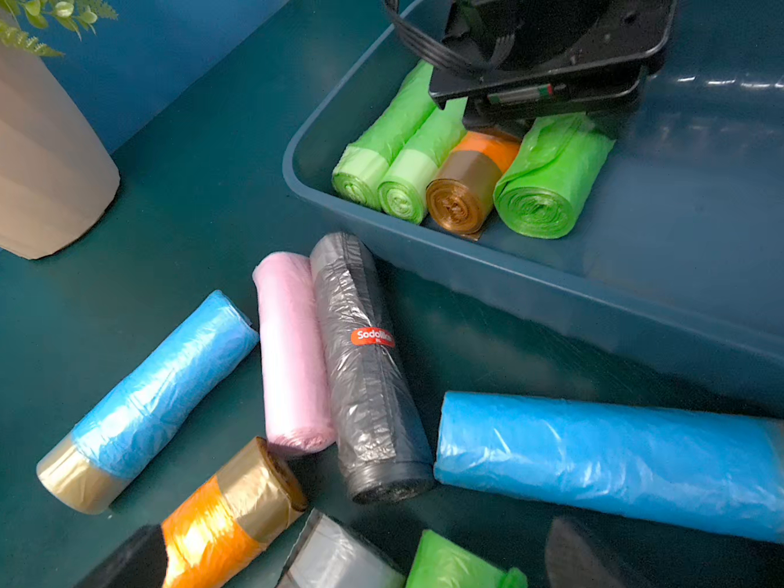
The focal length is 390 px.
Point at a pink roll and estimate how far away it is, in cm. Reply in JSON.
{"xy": [295, 378], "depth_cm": 23.2}
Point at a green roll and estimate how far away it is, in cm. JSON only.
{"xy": [543, 190], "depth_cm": 22.3}
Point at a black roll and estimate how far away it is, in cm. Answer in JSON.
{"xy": [380, 433], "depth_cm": 18.7}
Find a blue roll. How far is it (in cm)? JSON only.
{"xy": [663, 465], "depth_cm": 15.1}
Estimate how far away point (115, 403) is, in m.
0.257
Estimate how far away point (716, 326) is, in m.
0.145
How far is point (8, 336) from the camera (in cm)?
41.7
